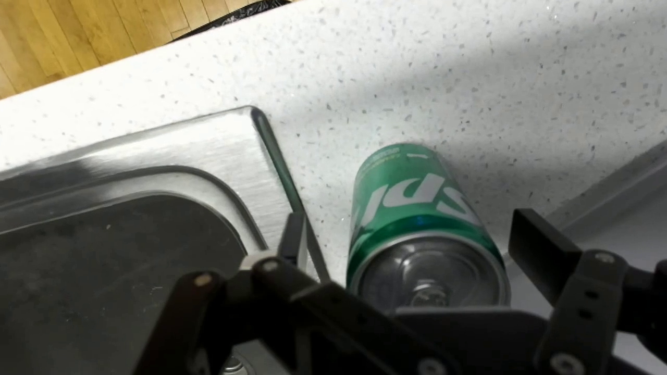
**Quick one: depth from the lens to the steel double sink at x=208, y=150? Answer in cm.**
22.4 cm

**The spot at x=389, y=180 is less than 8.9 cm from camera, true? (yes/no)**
No

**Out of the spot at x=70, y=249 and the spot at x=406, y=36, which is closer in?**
The spot at x=406, y=36

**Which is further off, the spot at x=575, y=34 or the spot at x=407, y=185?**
The spot at x=575, y=34

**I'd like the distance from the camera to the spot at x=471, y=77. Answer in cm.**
20.0 cm

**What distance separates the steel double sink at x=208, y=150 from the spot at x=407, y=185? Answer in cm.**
12.7 cm

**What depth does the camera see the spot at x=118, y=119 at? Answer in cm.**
22.5 cm

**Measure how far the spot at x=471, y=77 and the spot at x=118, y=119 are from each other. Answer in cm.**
20.2 cm

